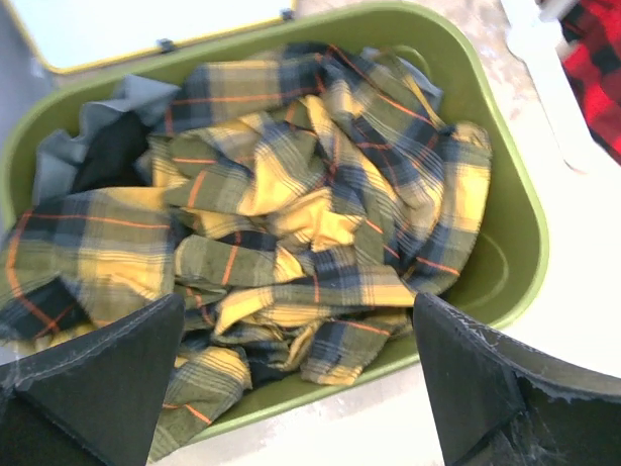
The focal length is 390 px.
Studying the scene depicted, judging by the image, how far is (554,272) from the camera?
456 mm

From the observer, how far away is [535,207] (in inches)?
11.44

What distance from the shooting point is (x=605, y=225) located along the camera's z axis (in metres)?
0.466

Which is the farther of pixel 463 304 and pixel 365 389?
pixel 365 389

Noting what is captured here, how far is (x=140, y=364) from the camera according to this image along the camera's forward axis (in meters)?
0.112

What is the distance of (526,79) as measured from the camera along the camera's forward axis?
19.51 inches

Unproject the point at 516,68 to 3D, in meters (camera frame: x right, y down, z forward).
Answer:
(0.266, -0.212, 0.498)

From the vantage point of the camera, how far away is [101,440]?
0.092 m

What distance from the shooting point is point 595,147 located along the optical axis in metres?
0.481

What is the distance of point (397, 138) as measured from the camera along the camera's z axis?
1.092ft

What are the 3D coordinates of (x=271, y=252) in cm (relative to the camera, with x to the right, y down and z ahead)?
(-3.2, 1.6, 32.3)

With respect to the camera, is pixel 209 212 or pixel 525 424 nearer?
pixel 525 424

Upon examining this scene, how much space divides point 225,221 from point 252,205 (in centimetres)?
3.2

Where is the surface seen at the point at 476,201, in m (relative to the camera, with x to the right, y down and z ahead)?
(0.136, -0.026, 0.319)

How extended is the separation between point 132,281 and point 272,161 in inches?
5.25

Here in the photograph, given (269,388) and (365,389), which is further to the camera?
(365,389)

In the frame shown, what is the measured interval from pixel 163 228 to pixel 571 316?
45.4 cm

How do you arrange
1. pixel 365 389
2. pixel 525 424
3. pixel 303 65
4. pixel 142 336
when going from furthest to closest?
1. pixel 365 389
2. pixel 303 65
3. pixel 142 336
4. pixel 525 424

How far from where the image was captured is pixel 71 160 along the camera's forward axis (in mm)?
315

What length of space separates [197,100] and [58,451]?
0.288 metres

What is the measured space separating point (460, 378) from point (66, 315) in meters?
0.252

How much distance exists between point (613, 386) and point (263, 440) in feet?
1.386

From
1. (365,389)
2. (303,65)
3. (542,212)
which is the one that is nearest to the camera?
(542,212)
